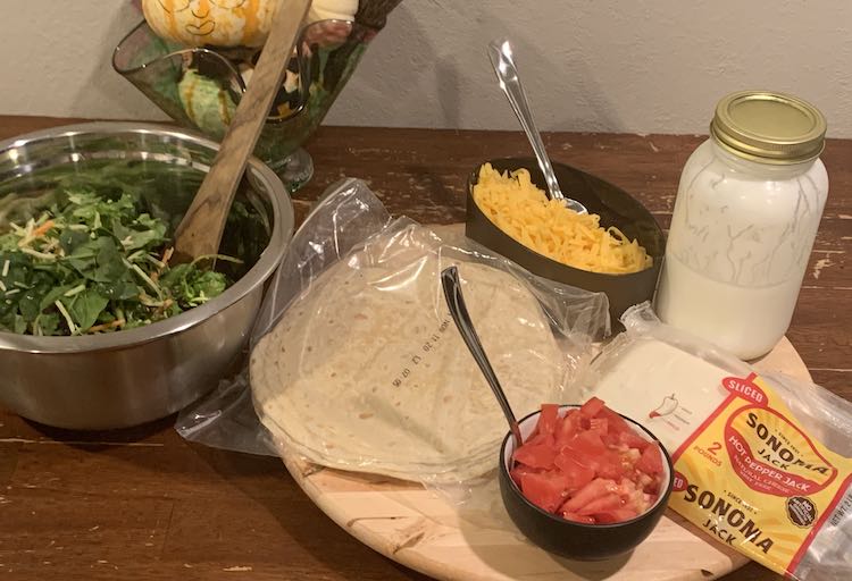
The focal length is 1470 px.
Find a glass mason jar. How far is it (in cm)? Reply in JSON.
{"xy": [744, 222], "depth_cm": 93.5}
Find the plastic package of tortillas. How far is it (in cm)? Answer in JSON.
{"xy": [397, 350], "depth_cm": 96.0}
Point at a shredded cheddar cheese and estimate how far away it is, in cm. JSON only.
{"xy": [554, 225], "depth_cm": 103.3}
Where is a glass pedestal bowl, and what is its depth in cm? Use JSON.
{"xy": [228, 75], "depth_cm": 104.3}
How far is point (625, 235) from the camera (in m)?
1.055
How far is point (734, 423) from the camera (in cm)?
90.3
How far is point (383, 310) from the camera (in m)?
0.987
